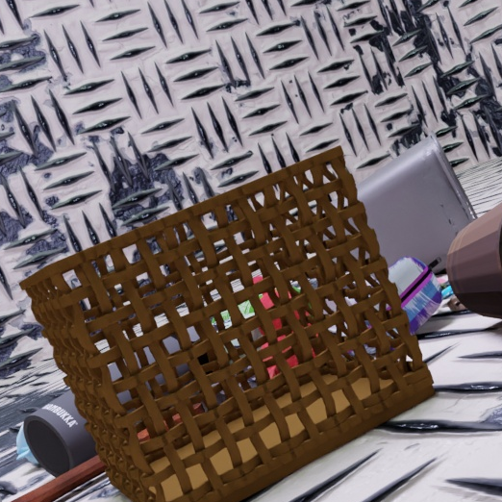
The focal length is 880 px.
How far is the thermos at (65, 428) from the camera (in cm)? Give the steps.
Edges: (18, 444), (180, 347)
Actual size across the view ≈ 22.2 cm
Size in pixels = √((180 − 18)² + (444 − 347)²) = 189 px
Depth = focal length × actual size / size in pixels = 880 × 22.2 / 189 = 103.4 cm
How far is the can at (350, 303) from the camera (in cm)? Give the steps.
Edges: (325, 305), (377, 305)
Actual size across the view ≈ 6.9 cm
Size in pixels = 377 − 325 = 52 px
Depth = focal length × actual size / size in pixels = 880 × 6.9 / 52 = 116.8 cm
